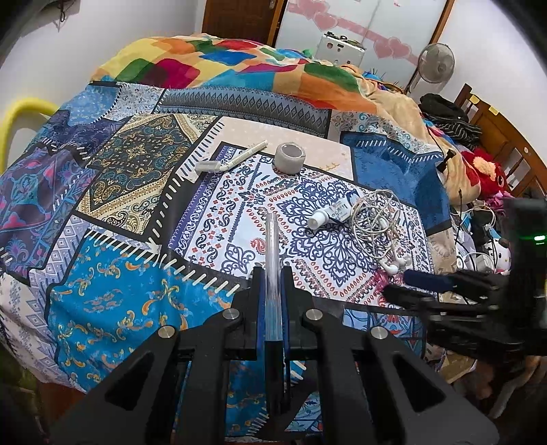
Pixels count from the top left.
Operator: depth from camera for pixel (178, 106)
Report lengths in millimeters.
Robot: The depth is 389 mm.
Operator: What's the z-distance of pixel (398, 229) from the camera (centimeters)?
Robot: Around 24.7 cm.
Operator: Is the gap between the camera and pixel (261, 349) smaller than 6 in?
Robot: yes
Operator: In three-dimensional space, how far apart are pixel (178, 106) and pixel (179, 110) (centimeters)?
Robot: Roughly 1.2 cm.
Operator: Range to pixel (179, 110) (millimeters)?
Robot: Looks like 391 mm.
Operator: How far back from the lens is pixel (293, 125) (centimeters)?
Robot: The depth is 39.6 cm.
